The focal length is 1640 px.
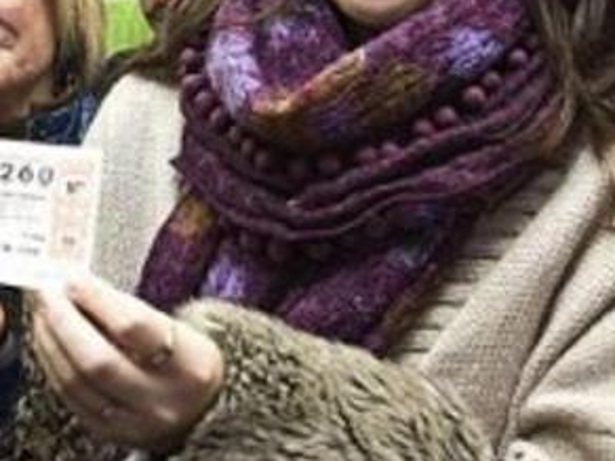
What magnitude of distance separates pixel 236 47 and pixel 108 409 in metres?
0.31

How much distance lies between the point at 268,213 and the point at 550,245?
0.19m

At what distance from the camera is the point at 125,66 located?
1397mm

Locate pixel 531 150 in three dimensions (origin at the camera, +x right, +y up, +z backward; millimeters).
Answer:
(148, 54, -1128)

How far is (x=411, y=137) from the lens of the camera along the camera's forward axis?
3.78 ft

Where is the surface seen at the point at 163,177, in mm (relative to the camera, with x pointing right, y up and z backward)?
(-114, 41, -1302)

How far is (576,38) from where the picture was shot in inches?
46.1

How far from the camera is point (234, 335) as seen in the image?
42.2 inches

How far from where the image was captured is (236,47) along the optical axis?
1223mm

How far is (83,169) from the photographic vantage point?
3.87ft

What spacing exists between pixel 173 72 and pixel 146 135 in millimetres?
57

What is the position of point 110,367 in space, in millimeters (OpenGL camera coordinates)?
(-121, -85, -1018)

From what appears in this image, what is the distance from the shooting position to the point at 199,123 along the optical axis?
4.03 feet

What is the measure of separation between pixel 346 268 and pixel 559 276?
145mm

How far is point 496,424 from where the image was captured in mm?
1142

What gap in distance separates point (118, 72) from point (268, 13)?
9.1 inches

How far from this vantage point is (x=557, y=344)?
43.9 inches

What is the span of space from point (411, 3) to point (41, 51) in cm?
86
